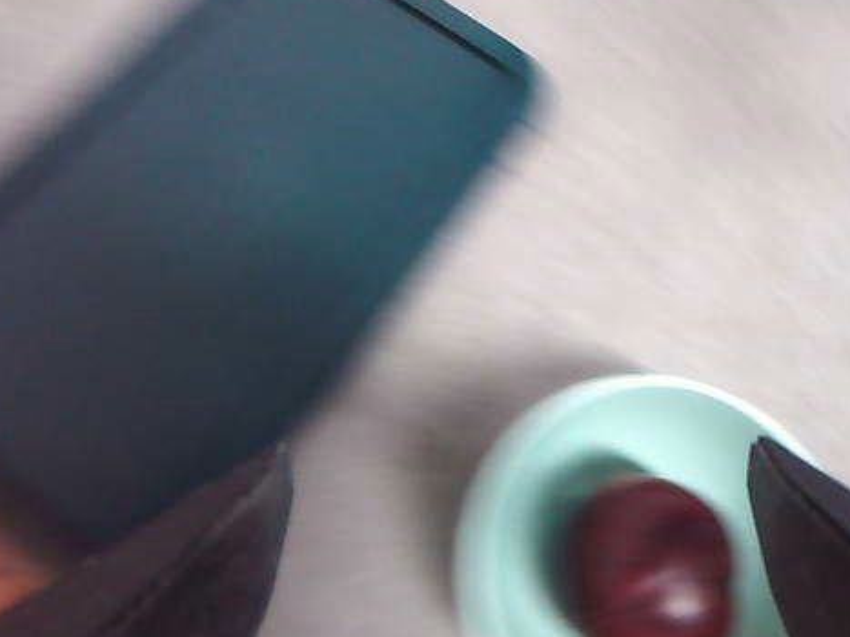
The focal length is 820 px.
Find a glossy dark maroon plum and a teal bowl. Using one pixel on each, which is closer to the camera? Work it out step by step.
Glossy dark maroon plum: at (648, 556), depth ≈ 24.8 cm
Teal bowl: at (681, 430), depth ≈ 31.0 cm
Compare the depths: 24.8 < 31.0
Closer to the camera: glossy dark maroon plum
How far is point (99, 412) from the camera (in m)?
0.299
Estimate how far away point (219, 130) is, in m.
0.348
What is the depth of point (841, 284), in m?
0.353
